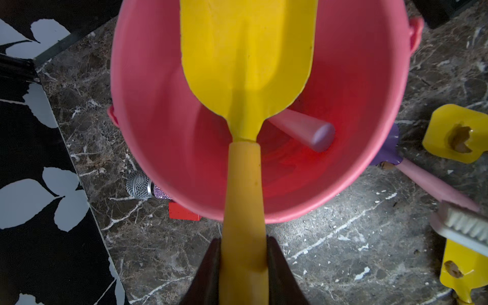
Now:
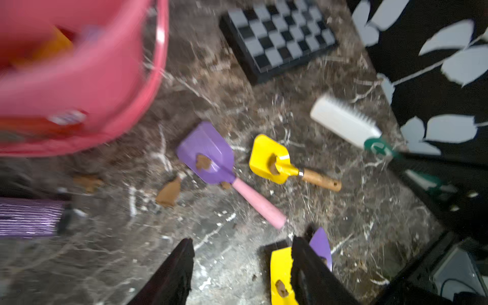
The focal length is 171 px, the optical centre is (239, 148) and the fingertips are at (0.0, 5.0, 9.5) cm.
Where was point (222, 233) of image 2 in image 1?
[381, 210]
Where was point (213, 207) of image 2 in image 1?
[370, 186]
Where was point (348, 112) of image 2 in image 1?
out of view
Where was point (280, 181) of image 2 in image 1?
[469, 160]
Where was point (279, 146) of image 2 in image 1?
[473, 114]
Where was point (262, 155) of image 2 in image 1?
[442, 129]
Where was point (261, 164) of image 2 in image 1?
[439, 140]
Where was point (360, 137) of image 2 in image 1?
out of view
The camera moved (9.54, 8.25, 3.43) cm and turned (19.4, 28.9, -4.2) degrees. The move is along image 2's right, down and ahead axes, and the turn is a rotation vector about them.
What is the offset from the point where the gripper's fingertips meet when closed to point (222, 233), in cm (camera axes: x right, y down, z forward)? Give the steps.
Same point in image 1: (381, 210)
Lens distortion: small
Without the rotation = (381, 210) rotated by (-19.4, -28.9, 4.2) degrees = (278, 269)
Shift in x = 278 - 222 = 56 px
Pixels from centre = 278 - 239 = 39 px
Depth = (focal length * move right - pixels from centre * move ahead) / shift = (171 * 9.54 - 39 * 3.43) / 56 = (1631.34 - 133.77) / 56 = 1497.57 / 56 = 26.7 cm
Right of the camera ~ -2.7 cm
Down from the camera ~ 12.6 cm
Offset = (right, down, depth) - fingertips = (-2.7, 12.6, 26.7) - (0.0, 5.0, 9.5) = (-2.7, 7.6, 17.2) cm
Would closing now pinch that exact spot? no
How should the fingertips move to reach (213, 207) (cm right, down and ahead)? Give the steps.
Same point in image 1: (370, 186)
Lens distortion: small
Without the rotation = (370, 186) rotated by (-19.4, -28.9, 4.2) degrees = (268, 245)
Shift in x = 268 - 213 = 55 px
Pixels from centre = 268 - 239 = 29 px
Depth = (focal length * move right - pixels from centre * move ahead) / shift = (171 * 9.54 - 29 * 3.43) / 55 = (1631.34 - 99.47) / 55 = 1531.87 / 55 = 27.9 cm
Right of the camera ~ -4.2 cm
Down from the camera ~ 9.1 cm
Offset = (right, down, depth) - fingertips = (-4.2, 9.1, 27.9) - (0.0, 5.0, 9.5) = (-4.2, 4.1, 18.4) cm
Would closing now pinch that exact spot? no
